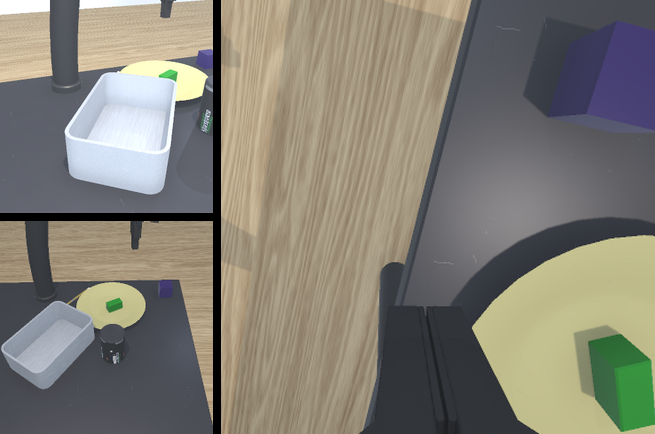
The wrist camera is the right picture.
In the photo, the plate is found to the right of the gripper.
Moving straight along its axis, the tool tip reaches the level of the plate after 141 millimetres.
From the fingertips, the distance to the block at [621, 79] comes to 171 millimetres.
